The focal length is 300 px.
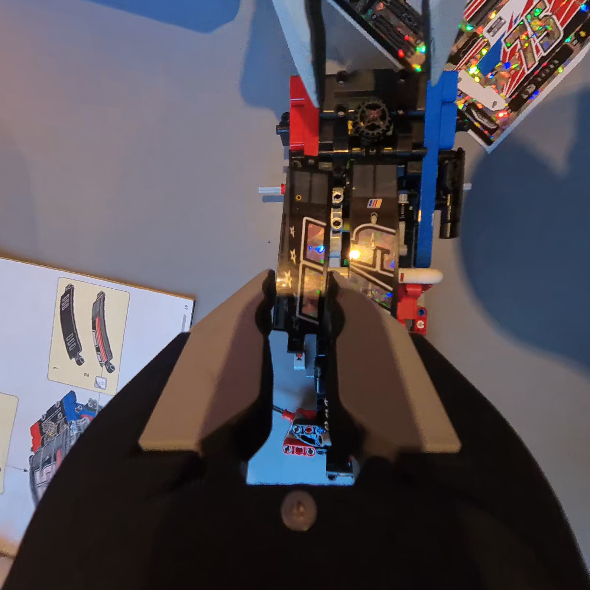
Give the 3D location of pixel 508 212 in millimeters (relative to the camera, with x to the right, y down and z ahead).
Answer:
(147, -56, 202)

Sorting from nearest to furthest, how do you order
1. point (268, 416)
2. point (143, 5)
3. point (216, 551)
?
point (216, 551)
point (268, 416)
point (143, 5)

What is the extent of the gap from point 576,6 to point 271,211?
0.230 m

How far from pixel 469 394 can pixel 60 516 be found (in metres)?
0.088

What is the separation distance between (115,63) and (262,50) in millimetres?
106

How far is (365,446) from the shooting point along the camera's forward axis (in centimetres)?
6.7

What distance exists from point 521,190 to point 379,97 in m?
0.123

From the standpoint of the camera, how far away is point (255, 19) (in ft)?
0.686

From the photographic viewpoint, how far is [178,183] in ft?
0.735

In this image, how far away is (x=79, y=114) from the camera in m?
0.227

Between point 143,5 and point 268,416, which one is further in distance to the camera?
point 143,5

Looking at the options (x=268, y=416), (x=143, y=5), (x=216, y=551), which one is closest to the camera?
(x=216, y=551)

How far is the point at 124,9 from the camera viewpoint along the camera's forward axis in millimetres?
217

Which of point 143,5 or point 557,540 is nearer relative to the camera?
point 557,540

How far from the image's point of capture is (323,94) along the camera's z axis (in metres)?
0.140

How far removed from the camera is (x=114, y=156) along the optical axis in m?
0.227

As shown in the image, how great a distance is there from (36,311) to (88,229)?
0.257ft

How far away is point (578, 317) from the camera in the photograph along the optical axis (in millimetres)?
202

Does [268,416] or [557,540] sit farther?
[268,416]

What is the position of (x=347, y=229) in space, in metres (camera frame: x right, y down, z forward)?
(0.029, -0.034, 0.159)

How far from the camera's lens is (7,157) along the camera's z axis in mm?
235

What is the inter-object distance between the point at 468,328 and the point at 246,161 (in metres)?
0.199

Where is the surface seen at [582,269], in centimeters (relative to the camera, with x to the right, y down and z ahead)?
(19.7, -1.7, 20.0)
